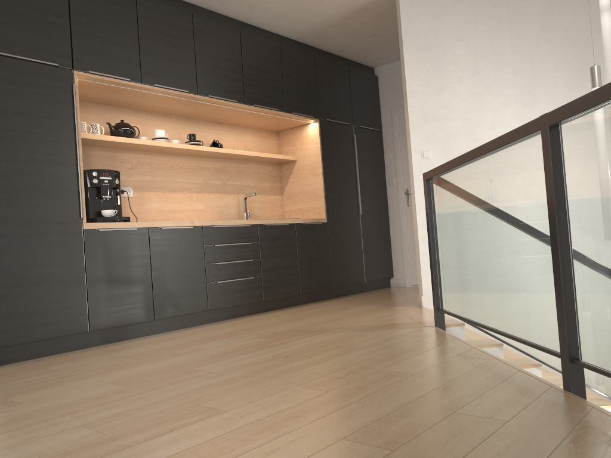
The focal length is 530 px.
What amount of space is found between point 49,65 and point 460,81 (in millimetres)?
3166

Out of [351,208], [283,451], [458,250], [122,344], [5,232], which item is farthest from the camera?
[351,208]

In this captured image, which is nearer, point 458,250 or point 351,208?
point 458,250

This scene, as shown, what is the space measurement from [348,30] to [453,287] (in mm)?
3224

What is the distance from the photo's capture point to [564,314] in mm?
1880

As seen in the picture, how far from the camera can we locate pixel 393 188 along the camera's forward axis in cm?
640

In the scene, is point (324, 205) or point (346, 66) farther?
point (346, 66)

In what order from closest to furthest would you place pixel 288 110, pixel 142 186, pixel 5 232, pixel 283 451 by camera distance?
pixel 283 451 → pixel 5 232 → pixel 142 186 → pixel 288 110

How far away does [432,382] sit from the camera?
213cm

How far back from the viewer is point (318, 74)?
18.4ft

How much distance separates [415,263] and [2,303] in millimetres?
4363

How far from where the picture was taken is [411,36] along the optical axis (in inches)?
175

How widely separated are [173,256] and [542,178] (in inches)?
113

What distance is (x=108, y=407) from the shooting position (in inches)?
83.4

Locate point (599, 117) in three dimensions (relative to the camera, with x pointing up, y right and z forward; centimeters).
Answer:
(35, 91, 164)

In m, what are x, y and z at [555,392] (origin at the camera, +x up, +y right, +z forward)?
(-0.58, 0.90, 1.89)

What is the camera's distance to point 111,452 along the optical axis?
5.32ft

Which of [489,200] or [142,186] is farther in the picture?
[142,186]

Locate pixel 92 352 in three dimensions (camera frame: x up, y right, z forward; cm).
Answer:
(-80, -137, 340)

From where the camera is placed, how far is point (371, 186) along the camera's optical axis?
20.4ft

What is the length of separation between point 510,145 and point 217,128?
3.57 metres

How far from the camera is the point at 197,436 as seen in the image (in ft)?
5.60

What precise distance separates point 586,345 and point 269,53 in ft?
13.4
